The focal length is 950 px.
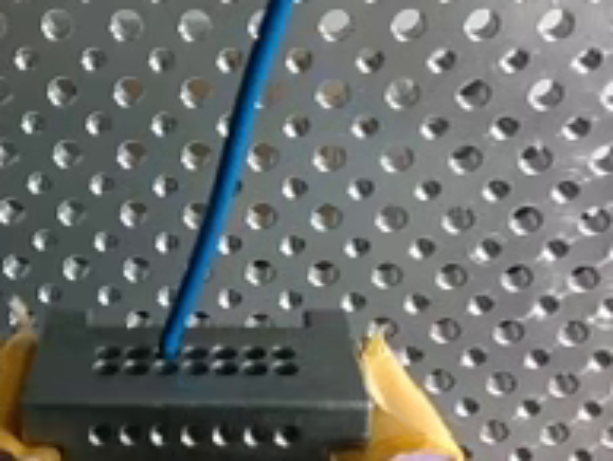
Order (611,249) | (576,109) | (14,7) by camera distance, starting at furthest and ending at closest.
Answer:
(611,249) → (576,109) → (14,7)

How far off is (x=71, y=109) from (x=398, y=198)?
104 millimetres

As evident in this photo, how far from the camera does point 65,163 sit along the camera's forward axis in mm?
291

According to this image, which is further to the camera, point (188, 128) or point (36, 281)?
point (36, 281)

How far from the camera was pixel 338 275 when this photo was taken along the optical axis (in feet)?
1.024

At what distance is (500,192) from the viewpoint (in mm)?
303

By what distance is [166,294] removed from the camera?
1.034 ft

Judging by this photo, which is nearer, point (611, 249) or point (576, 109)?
point (576, 109)

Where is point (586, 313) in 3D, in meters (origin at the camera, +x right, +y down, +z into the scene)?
(0.088, 0.026, 0.321)

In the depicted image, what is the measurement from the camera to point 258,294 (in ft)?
1.027

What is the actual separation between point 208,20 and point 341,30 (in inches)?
1.51

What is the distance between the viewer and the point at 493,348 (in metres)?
0.325

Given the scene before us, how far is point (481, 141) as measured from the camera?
11.52 inches

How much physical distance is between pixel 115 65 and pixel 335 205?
0.080 metres

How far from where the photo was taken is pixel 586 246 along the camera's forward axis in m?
0.310

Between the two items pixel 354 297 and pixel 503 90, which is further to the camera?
pixel 354 297

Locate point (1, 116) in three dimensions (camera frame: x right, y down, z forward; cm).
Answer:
(-9.2, -3.5, 28.2)

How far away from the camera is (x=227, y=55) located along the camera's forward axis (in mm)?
280

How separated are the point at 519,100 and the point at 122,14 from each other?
11.7 centimetres

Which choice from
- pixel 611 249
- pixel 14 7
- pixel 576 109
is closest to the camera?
pixel 14 7

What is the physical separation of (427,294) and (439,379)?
0.117 feet

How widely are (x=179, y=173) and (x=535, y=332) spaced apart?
12.7cm

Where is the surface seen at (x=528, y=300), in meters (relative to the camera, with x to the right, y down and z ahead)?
(0.070, 0.022, 0.318)
